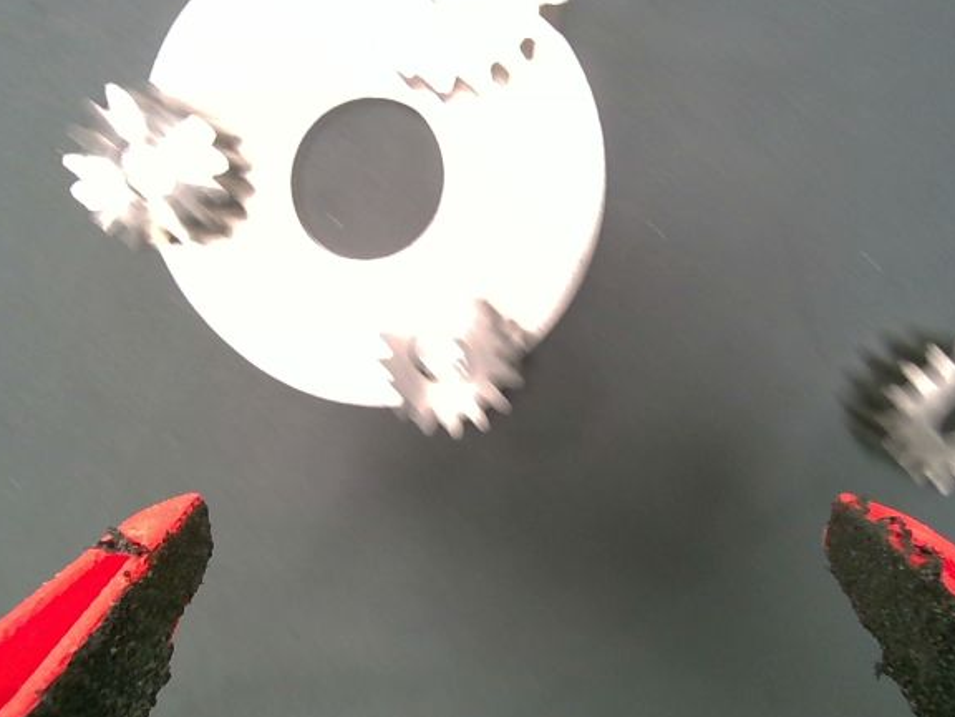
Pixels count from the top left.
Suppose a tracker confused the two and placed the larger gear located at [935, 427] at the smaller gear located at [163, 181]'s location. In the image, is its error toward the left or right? left
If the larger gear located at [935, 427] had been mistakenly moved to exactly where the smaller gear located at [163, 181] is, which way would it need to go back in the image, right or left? right
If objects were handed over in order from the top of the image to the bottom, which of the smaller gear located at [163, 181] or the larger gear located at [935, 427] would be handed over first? the smaller gear
